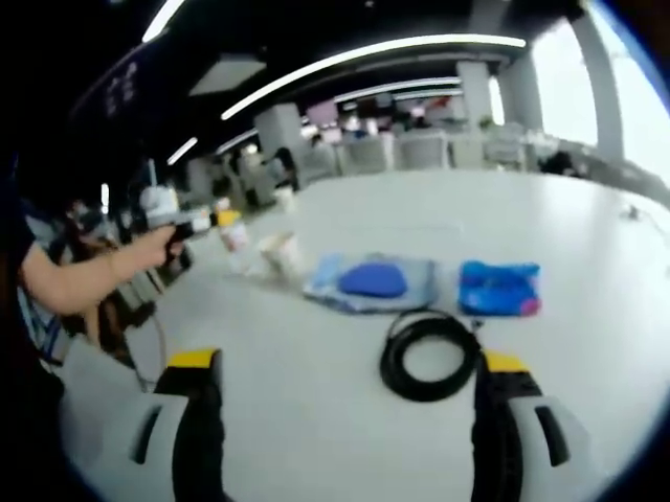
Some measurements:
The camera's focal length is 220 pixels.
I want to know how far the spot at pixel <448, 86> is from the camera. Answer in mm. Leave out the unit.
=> 3819
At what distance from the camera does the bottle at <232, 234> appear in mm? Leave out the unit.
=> 425
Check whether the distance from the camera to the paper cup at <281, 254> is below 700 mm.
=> Yes.
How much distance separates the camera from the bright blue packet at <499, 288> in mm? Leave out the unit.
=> 252
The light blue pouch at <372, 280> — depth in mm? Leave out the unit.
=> 343
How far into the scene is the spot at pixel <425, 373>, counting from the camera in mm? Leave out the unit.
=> 203
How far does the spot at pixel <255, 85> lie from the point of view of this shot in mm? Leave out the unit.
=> 3361
